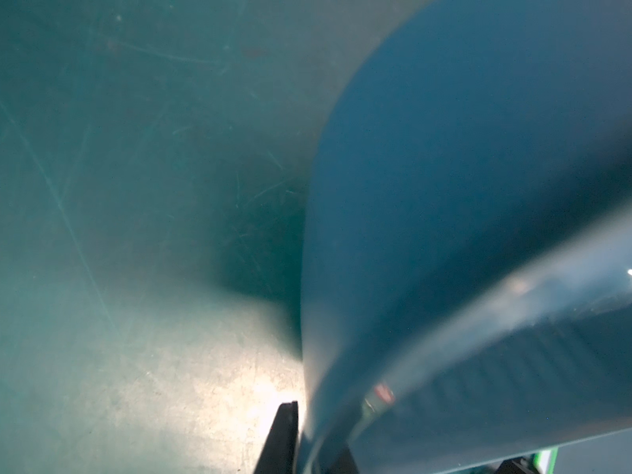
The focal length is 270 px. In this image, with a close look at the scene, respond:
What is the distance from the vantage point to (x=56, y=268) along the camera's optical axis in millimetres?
100

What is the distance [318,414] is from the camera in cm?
8.4

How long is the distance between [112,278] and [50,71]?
7.3 centimetres

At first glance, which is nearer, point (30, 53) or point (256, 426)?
point (30, 53)

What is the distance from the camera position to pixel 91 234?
0.102 metres

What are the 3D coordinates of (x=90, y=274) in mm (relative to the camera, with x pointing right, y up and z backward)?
(-91, -14, -103)

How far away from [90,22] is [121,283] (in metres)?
0.091

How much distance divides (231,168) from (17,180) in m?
0.075

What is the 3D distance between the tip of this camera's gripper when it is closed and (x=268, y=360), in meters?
0.044

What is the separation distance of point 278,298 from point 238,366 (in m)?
0.037

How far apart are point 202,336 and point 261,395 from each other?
43 mm

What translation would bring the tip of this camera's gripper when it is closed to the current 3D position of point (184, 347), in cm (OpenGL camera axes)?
(-5.8, 0.7, -2.5)

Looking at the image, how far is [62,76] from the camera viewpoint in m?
0.094

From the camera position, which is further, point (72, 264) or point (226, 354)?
point (226, 354)

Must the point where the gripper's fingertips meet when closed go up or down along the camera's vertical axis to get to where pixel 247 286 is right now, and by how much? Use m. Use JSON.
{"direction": "up", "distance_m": 0.033}

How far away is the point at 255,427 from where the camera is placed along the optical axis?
5.27 inches

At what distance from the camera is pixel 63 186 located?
0.320ft

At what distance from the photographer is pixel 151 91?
103 millimetres

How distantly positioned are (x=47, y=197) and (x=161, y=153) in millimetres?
43

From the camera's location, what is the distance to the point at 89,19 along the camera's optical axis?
95 mm

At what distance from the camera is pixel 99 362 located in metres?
0.108

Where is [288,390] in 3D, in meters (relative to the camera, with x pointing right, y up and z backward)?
(-0.015, -0.076, -0.137)

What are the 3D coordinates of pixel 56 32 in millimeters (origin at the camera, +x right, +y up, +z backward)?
(-90, 67, -92)

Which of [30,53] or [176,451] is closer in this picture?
[30,53]
